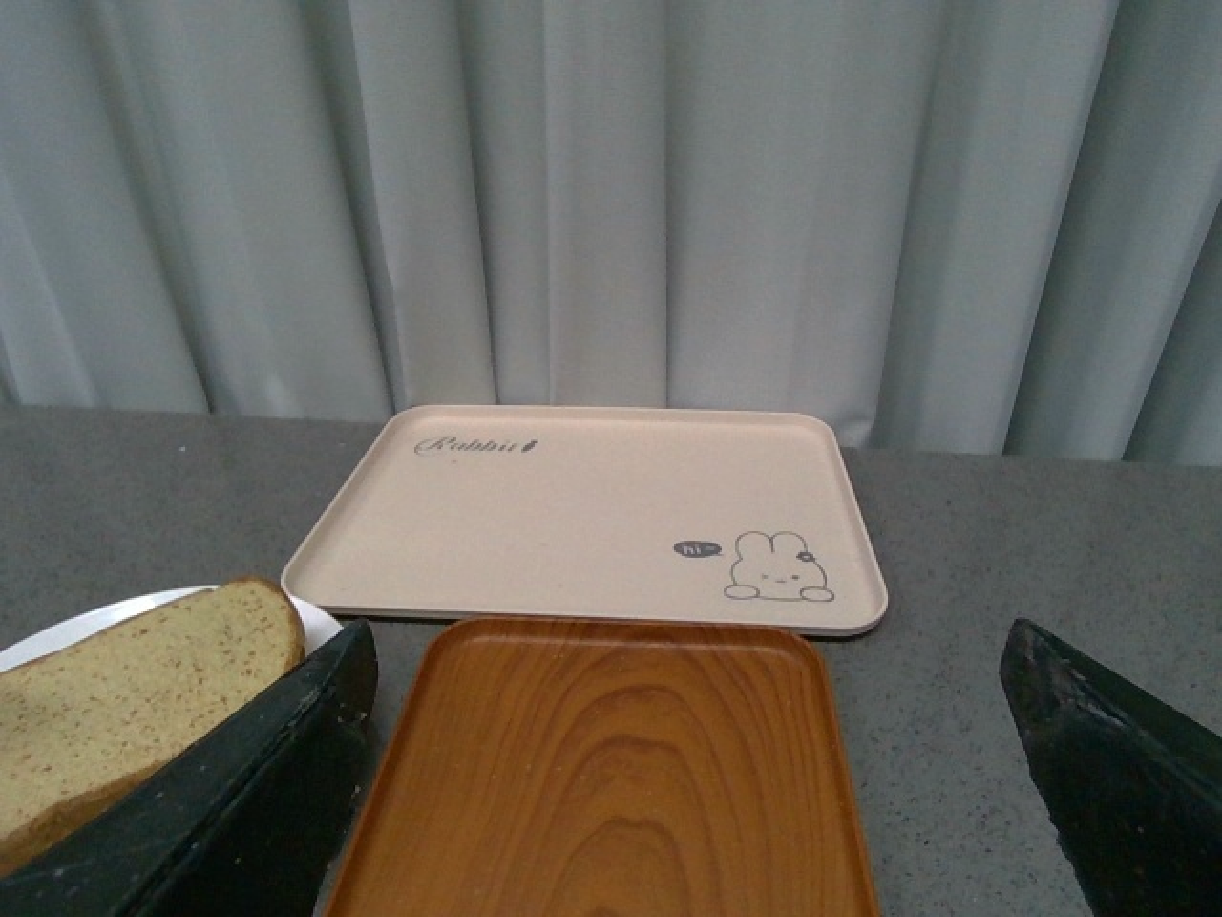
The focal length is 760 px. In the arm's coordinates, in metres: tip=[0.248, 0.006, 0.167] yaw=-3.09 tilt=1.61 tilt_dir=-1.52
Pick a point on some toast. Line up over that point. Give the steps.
Toast: at (100, 711)
Going straight down, the gripper lands: below the picture
Error right in the picture ~ -0.229 m
Error up in the picture ~ 0.154 m
Picture right, in the arm's axes = (cos(yaw), sin(yaw)) = (cos(-3.09), sin(-3.09)) = (-0.999, -0.052)
Picture up, in the arm's axes = (-sin(yaw), cos(yaw)) = (0.052, -0.999)
Move = error right * picture right + error up * picture up = -0.229 * (-0.999, -0.052) + 0.154 * (0.052, -0.999) = (0.237, -0.142) m
Goal = tip + move = (0.248, 0.006) + (0.237, -0.142) = (0.485, -0.136) m
Length of the move = sqrt(0.237**2 + (-0.142)**2) = 0.276 m
Lined up to begin with (within 0.02 m)? 0.276 >= 0.02, so no
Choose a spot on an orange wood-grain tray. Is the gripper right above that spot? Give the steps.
Orange wood-grain tray: at (608, 768)
Going straight down, the gripper lands: below the picture
Error right in the picture ~ -0.018 m
Error up in the picture ~ 0.179 m
Picture right, in the arm's axes = (cos(yaw), sin(yaw)) = (cos(-3.09), sin(-3.09)) = (-0.999, -0.052)
Picture up, in the arm's axes = (-sin(yaw), cos(yaw)) = (0.052, -0.999)
Move = error right * picture right + error up * picture up = -0.018 * (-0.999, -0.052) + 0.179 * (0.052, -0.999) = (0.027, -0.178) m
Goal = tip + move = (0.248, 0.006) + (0.027, -0.178) = (0.275, -0.172) m
Length of the move = sqrt(0.027**2 + (-0.178)**2) = 0.180 m
Lined up (within 0.02 m)? 0.180 >= 0.02, so no
